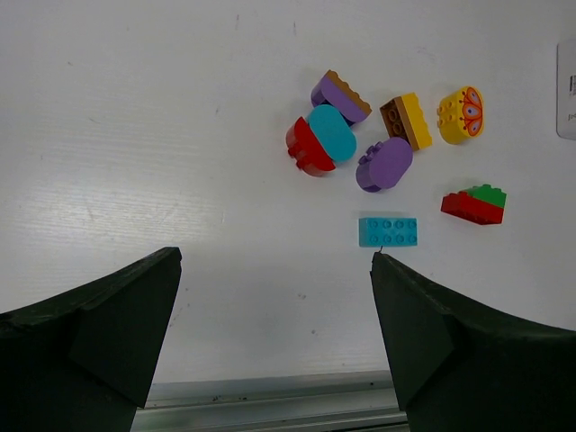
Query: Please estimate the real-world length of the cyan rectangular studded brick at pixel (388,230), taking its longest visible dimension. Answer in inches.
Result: around 2.6 inches
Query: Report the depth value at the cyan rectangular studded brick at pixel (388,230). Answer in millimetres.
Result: around 386 millimetres
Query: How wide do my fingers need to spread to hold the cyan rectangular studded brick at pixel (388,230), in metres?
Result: around 0.032 metres
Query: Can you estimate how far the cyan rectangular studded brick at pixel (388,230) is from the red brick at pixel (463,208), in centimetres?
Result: around 9.7 centimetres
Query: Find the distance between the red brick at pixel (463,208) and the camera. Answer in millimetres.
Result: around 403 millimetres
